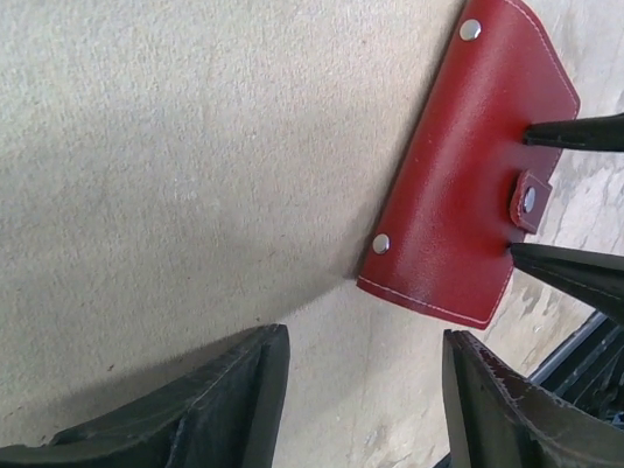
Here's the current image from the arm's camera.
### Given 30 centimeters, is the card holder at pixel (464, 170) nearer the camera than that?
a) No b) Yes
b) Yes

